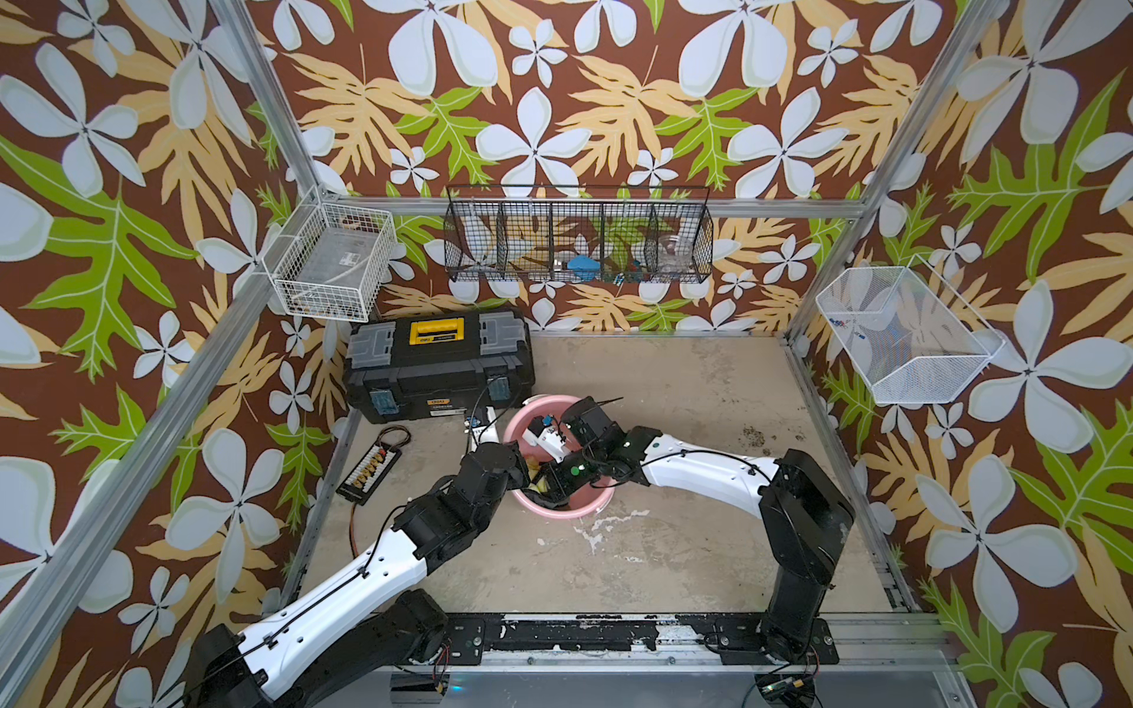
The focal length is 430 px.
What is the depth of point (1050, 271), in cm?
58.9
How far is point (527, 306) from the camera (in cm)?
119.9
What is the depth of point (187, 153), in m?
0.626
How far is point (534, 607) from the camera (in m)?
0.797
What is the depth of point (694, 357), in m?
1.183
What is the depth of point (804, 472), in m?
0.493
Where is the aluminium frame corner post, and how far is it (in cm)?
(917, 124), 81.2 cm
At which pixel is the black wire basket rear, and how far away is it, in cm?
(553, 232), 98.9 cm
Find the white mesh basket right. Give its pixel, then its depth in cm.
(913, 339), 82.9 cm
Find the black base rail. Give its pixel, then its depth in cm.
(741, 638), 75.7 cm
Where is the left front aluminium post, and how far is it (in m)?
(116, 492), 0.494 m
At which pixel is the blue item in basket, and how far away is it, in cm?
(583, 266), 96.2 cm
